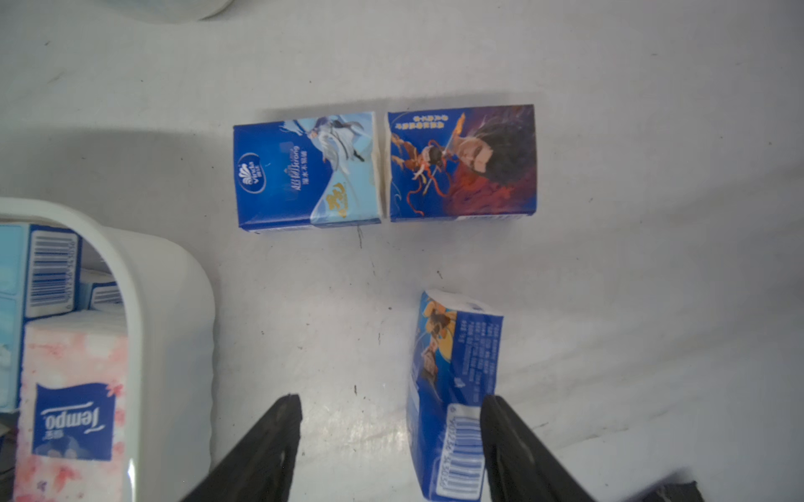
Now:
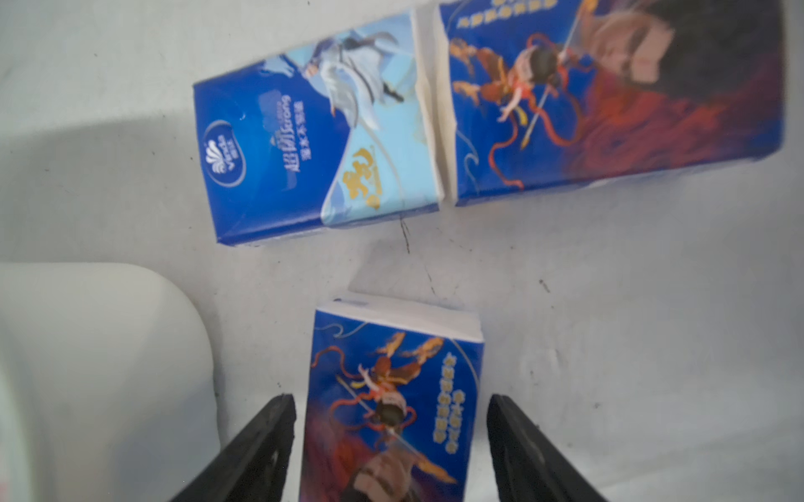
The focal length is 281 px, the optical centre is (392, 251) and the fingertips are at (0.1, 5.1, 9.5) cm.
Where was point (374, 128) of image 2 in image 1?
[346, 173]
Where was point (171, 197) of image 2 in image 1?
[194, 192]
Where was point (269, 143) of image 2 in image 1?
[283, 171]
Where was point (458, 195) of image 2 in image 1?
[390, 215]
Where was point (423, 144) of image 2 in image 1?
[373, 185]
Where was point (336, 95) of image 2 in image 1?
[327, 151]
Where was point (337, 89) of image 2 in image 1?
[327, 148]
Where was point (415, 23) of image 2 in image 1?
[374, 120]
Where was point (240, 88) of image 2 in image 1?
[267, 136]
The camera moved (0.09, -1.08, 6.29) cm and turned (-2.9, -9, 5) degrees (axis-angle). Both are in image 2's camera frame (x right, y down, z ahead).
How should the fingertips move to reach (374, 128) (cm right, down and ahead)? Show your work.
Same point in image 1: (346, 173)
Lens distortion: small
Corrected for the turn = (346, 173) rotated by (2.9, 9, -5) degrees = (383, 161)
Disparity in y = 161 − 128 = 33 px
Pixels from centre = 161 − 251 = -90 px
Depth = (focal length × move down − pixels from centre × move ahead) / disparity = (281 × (-1.08) − (-90) × 6.29) / 33 = (-303.48 − (-566.1)) / 33 = 262.62 / 33 = 8.0 cm
Right of the camera ≈ -0.5 cm
Down from the camera ≈ -3.3 cm
From the fingertips = (right, down, depth) − fingertips = (-0.5, -3.3, 8.0) − (0.1, 5.1, 9.5) = (-0.6, -8.4, -1.5) cm
Between the fingers? no
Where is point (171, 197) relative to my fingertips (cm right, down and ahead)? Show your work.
Same point in image 1: (194, 192)
Lens distortion: small
Corrected for the turn = (194, 192) rotated by (2.9, 9, -5) degrees = (248, 197)
Disparity in x = 248 − 171 = 77 px
Pixels from centre = 248 − 392 = -144 px
Depth = (focal length × move right − pixels from centre × move ahead) / disparity = (281 × 0.09 − (-144) × 6.29) / 77 = (25.29 − (-905.76)) / 77 = 931.05 / 77 = 12.1 cm
Right of the camera = (x − centre x) × depth / focal length = (171 − 392) × 12.1 / 281 = -9.5 cm
Down from the camera = (y − centre y) × depth / focal length = (197 − 251) × 12.1 / 281 = -2.3 cm
From the fingertips = (right, down, depth) − fingertips = (-9.5, -2.3, 12.1) − (0.1, 5.1, 9.5) = (-9.6, -7.4, 2.6) cm
Between the fingers? no
